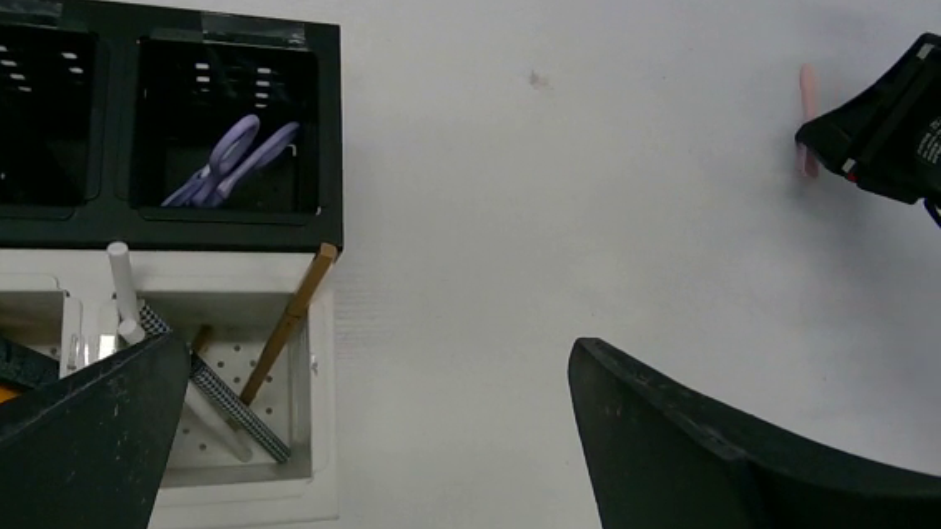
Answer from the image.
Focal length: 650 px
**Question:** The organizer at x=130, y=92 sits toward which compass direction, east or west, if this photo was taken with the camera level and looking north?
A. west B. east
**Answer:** A

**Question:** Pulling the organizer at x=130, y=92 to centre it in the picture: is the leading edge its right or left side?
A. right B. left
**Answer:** A

